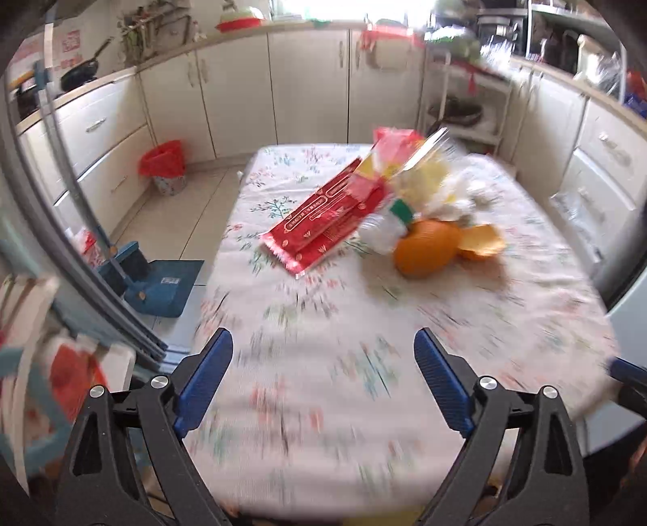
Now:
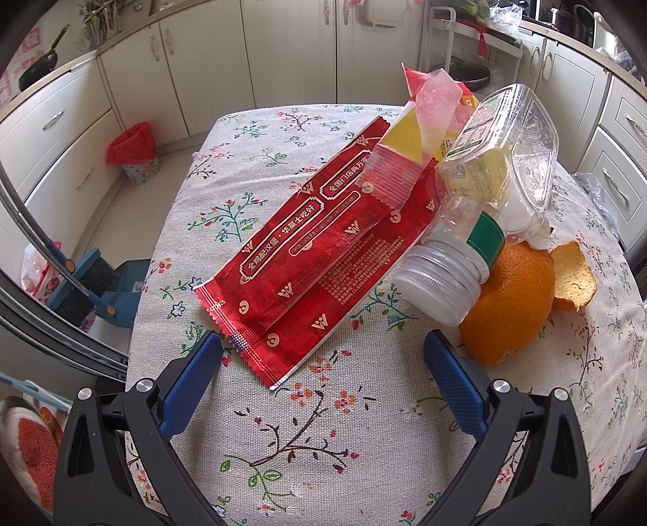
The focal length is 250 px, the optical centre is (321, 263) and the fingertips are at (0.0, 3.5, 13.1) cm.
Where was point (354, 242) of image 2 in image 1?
[341, 216]
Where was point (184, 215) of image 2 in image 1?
[247, 204]
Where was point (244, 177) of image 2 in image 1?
[283, 188]
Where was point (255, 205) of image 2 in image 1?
[290, 202]
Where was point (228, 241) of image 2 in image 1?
[275, 218]
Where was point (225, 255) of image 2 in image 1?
[274, 223]
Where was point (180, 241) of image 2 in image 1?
[247, 216]
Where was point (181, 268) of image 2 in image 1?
[248, 228]
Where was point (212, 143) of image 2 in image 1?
[259, 166]
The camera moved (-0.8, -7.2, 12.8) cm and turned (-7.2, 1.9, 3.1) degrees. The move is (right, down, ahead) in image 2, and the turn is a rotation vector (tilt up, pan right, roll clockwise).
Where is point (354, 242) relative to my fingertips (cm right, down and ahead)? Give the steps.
Same point in image 1: (341, 216)
Lens distortion: small
With the camera's turn undone = (341, 216) rotated by (7.2, -1.9, -3.1) degrees = (330, 182)
Disparity in y = 182 - 242 = -60 px
Pixels from centre = 182 - 263 = -81 px
Depth = (focal length * move down - pixels from centre * move ahead) / disparity = (250 * (-7.2) - (-81) * 12.8) / (-60) = (-1800 - (-1036.8)) / (-60) = -763.2 / (-60) = 12.7 cm
Right of the camera = (x - centre x) * depth / focal length = (354 - 321) * 12.7 / 250 = 1.7 cm
Down from the camera = (y - centre y) * depth / focal length = (242 - 263) * 12.7 / 250 = -1.1 cm
From the fingertips = (right, down, depth) - fingertips = (1.7, -1.1, 12.7) - (0.0, 3.5, 13.1) = (1.7, -4.6, -0.4) cm
Between the fingers? no
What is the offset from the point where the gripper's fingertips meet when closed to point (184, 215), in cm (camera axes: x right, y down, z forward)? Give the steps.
Same point in image 1: (247, 204)
Lens distortion: too large to triangulate
Estimated depth: about 16.3 cm
Right of the camera: about -10.2 cm
Down from the camera: about -3.5 cm
From the fingertips = (right, down, depth) - fingertips = (-10.2, -3.5, 16.3) - (0.0, 3.5, 13.1) = (-10.2, -7.0, 3.2) cm
Between the fingers? no
